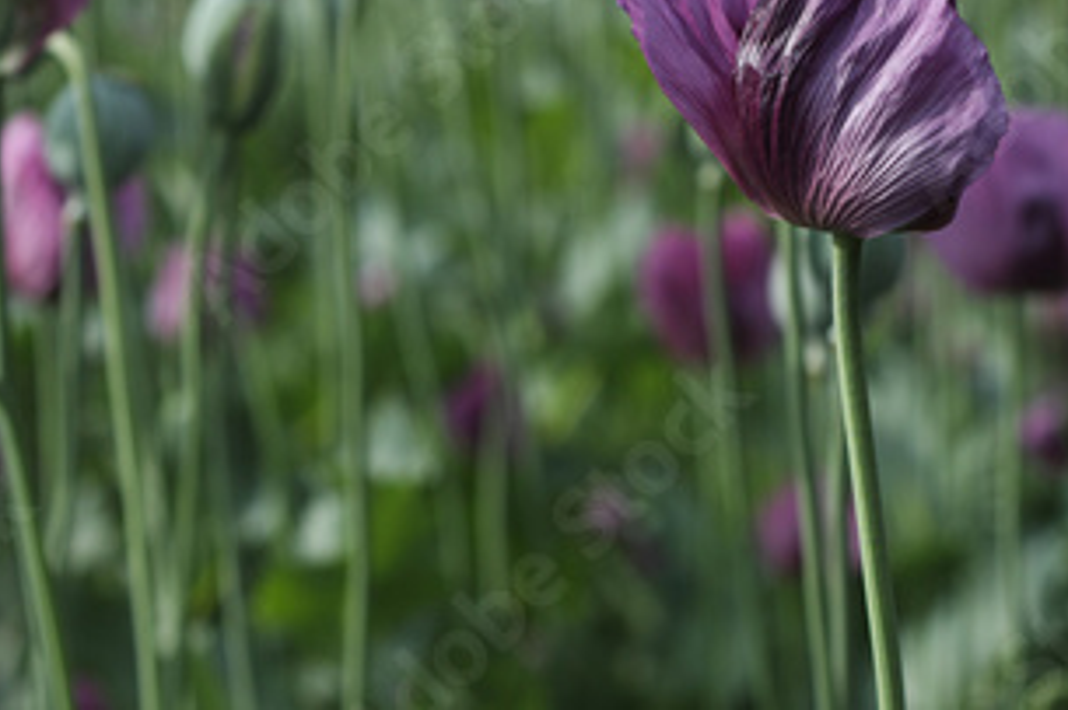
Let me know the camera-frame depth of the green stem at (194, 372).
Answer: 29 in.
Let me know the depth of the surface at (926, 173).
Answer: 20 in.
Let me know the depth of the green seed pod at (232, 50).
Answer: 30 in.
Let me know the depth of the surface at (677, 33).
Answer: 20 in.
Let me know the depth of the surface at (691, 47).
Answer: 20 in.
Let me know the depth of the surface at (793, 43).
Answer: 20 in.
